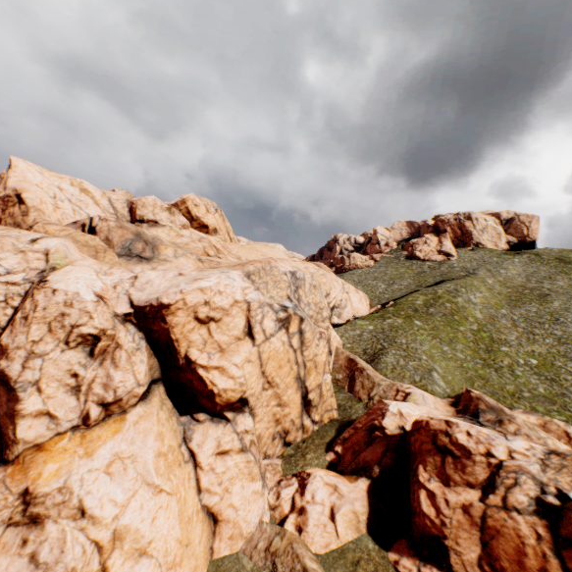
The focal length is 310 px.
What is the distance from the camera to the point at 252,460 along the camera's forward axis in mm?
20449

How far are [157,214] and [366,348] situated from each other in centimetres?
3302

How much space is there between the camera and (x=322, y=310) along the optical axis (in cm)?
3097

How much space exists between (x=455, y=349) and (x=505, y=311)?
18.7 meters

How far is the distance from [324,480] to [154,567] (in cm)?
1120

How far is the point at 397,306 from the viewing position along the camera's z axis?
174ft

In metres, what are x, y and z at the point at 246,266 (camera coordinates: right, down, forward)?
(-3.58, -1.75, 28.30)

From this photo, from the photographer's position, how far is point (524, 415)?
28.3 m

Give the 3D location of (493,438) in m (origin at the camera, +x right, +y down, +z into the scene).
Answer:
(12.45, 9.18, 19.16)

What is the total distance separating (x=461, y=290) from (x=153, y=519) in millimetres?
58410

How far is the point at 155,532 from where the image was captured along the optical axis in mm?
14958

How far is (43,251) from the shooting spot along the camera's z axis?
74.7 ft

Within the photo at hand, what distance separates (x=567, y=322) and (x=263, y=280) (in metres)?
52.3

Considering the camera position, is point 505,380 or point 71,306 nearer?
point 71,306

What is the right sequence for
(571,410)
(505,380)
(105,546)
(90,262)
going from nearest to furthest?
(105,546) → (90,262) → (571,410) → (505,380)

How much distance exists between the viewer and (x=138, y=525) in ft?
48.4

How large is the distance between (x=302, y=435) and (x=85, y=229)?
2740 centimetres

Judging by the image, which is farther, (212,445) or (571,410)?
(571,410)

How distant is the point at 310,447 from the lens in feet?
85.6

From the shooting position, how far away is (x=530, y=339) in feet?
154

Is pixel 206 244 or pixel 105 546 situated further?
pixel 206 244

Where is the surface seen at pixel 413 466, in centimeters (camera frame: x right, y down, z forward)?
(822, 1168, 2041)

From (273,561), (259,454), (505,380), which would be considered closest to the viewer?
(273,561)
